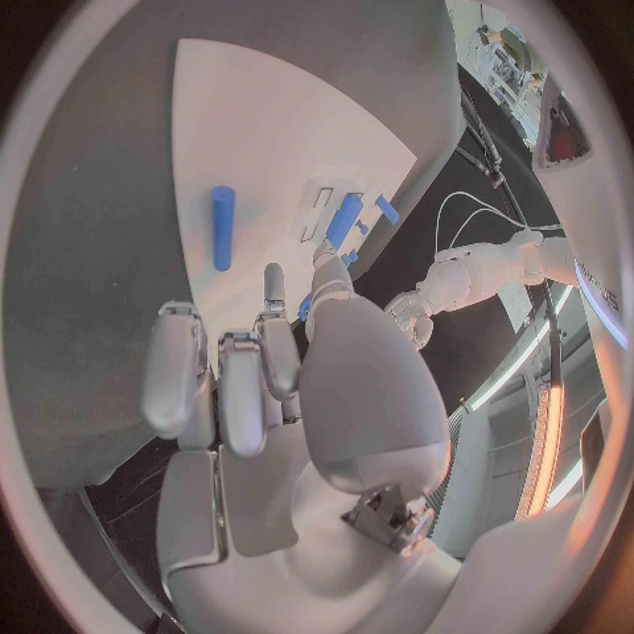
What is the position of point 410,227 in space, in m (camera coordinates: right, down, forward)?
(0.439, -0.313, 0.687)

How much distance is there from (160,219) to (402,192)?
45.3 centimetres

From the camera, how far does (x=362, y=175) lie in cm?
18.8

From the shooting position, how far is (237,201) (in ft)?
0.348

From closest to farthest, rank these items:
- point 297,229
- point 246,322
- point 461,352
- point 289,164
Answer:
1. point 289,164
2. point 297,229
3. point 246,322
4. point 461,352

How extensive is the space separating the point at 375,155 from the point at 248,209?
0.534 ft

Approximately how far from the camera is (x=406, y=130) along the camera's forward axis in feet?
0.566

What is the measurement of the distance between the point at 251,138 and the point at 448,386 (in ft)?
4.326

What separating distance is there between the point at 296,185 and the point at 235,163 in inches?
2.39

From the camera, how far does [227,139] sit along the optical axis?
0.072 meters

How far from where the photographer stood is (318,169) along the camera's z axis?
13.8cm

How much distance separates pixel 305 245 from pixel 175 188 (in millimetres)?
164

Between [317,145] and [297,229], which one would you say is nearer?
[317,145]

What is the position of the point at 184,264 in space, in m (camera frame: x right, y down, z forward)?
(-0.095, -0.031, 0.112)

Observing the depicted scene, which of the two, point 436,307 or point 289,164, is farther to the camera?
point 436,307

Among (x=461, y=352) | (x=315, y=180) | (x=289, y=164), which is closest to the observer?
(x=289, y=164)

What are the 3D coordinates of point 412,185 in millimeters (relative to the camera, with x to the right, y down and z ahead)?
(266, -274, 377)

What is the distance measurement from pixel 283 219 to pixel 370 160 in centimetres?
12.5

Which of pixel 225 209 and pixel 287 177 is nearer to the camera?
pixel 225 209

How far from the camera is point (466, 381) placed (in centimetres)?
85.7

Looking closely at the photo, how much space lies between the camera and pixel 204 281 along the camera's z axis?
13.4 centimetres

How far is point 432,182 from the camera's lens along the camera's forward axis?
1.797 ft

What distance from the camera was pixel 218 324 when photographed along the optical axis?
19.5cm
